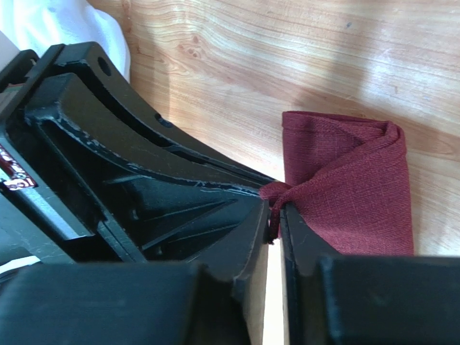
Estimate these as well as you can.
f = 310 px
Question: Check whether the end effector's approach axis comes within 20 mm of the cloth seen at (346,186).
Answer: no

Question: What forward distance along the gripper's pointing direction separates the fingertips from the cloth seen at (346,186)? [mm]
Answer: ~6 mm

